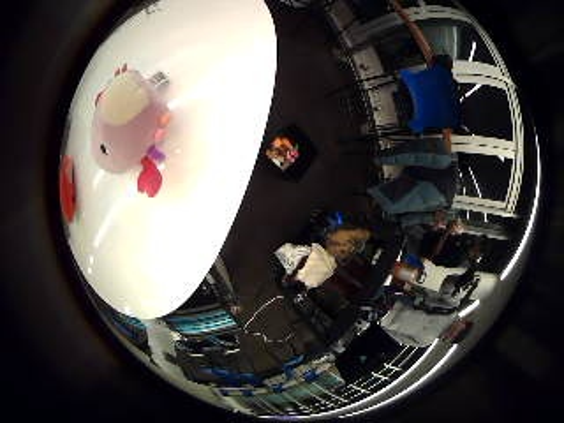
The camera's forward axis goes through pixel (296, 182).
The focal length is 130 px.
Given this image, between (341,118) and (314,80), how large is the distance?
0.52 m

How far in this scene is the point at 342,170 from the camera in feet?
4.75

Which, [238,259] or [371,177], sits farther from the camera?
[371,177]

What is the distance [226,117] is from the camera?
0.535ft

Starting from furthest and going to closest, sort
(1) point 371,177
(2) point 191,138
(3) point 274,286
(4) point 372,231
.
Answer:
(1) point 371,177 → (3) point 274,286 → (4) point 372,231 → (2) point 191,138

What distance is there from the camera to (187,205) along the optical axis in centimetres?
14.7

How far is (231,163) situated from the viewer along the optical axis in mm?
177

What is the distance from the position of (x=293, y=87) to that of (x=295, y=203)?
1.05 metres

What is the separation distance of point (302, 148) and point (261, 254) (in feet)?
3.08

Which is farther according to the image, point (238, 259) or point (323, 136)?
point (323, 136)

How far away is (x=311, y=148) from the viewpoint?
948mm

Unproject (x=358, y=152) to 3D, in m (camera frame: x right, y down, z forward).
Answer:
(0.615, -0.295, 1.289)

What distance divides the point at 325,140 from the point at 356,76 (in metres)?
1.27

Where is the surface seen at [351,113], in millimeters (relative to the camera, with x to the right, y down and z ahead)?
(655, -846, 1487)

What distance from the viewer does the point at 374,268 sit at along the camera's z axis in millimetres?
577

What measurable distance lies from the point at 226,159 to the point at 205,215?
88 millimetres

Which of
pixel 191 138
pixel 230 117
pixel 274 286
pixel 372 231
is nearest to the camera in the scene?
pixel 191 138

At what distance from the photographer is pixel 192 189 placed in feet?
0.49

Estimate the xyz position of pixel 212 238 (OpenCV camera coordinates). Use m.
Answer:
(-0.134, 0.090, 0.169)

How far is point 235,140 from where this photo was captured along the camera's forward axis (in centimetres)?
17.5

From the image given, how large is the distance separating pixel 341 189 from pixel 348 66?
174.5cm

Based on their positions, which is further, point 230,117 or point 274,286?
point 274,286

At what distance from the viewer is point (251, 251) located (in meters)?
0.94
